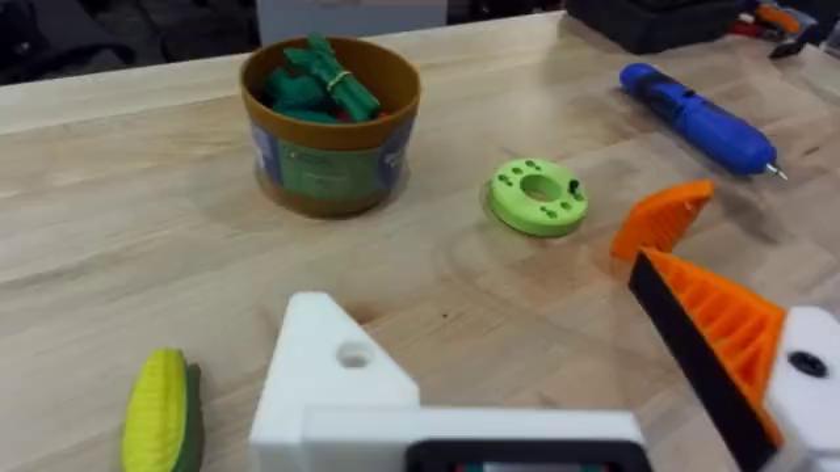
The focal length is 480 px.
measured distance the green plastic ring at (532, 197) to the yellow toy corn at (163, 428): 0.341 m
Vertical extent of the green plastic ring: 0.023 m
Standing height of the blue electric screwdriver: 0.043 m
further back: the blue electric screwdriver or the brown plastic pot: the blue electric screwdriver
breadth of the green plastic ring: 0.089 m
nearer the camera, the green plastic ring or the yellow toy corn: the yellow toy corn
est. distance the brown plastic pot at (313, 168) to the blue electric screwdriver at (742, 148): 0.437 m
